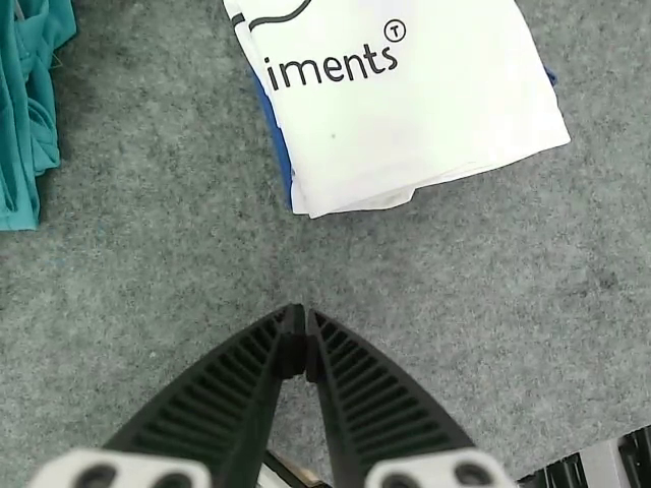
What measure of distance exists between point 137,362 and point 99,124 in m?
0.129

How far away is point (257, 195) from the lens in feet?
0.855

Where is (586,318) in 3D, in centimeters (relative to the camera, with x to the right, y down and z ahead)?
(16.2, 4.8, 29.8)

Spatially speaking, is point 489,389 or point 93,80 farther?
point 489,389

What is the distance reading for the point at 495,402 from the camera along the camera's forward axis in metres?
0.287

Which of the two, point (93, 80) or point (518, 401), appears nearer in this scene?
point (93, 80)

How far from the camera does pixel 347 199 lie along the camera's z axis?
22.7cm

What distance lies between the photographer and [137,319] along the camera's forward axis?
0.807 feet

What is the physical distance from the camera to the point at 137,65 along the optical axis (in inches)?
9.79

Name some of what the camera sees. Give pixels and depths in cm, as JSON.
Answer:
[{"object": "white shirt", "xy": [407, 92], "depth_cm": 24.4}, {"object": "blue shirt", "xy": [272, 133], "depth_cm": 26.0}]

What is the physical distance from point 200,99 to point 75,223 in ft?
0.309

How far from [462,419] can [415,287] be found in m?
0.086

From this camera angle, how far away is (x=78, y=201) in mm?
244

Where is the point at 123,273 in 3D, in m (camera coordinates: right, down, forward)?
(-0.113, 0.016, 0.246)

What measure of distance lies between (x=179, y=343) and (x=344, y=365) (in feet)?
0.543

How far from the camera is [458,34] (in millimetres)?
246

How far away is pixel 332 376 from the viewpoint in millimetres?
105
